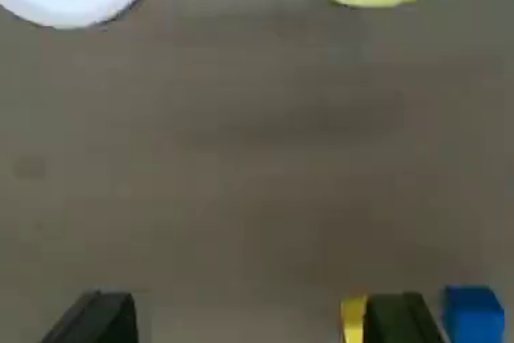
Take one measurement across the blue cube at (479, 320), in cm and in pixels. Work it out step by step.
Physical span: about 6.3 cm
Edge pixels: (444, 320), (505, 320)
Span in pixels = 505 - 444 = 61 px
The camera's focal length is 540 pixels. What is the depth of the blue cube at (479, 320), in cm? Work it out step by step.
Depth = focal length * physical span / span in pixels = 540 * 6.3 / 61 = 55.8 cm
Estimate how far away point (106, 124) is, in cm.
52.7
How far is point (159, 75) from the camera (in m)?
0.51
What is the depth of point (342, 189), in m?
0.55
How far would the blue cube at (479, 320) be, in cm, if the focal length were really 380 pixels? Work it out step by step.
Depth = focal length * physical span / span in pixels = 380 * 6.3 / 61 = 39.2 cm
